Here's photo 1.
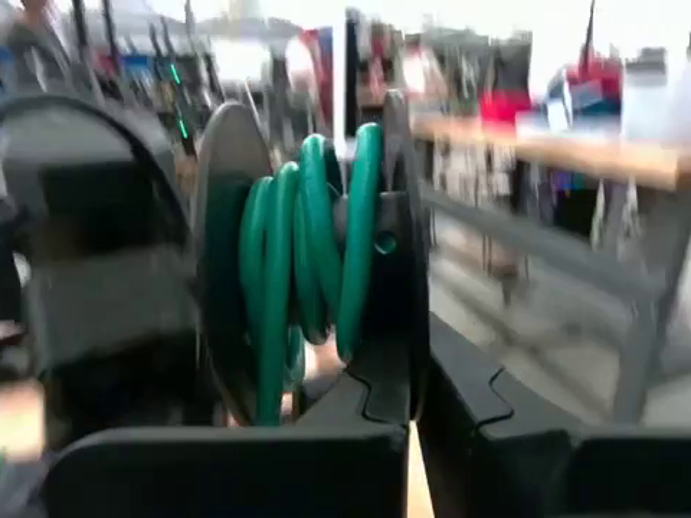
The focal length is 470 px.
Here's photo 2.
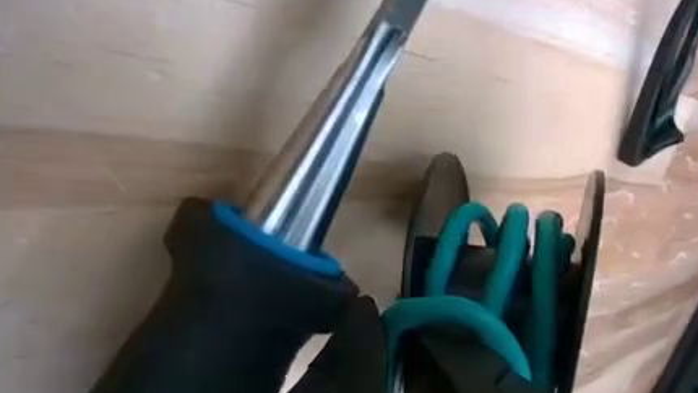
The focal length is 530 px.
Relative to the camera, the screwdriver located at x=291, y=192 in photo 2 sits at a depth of 8 centimeters.
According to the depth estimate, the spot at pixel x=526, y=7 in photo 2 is 13 centimeters from the camera.
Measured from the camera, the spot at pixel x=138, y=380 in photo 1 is 17 centimeters away.
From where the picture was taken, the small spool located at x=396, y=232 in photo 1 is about 10 centimeters away.
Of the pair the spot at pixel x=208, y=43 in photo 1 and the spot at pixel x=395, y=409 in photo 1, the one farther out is the spot at pixel x=208, y=43 in photo 1.
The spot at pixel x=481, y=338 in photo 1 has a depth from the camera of 226 centimeters.
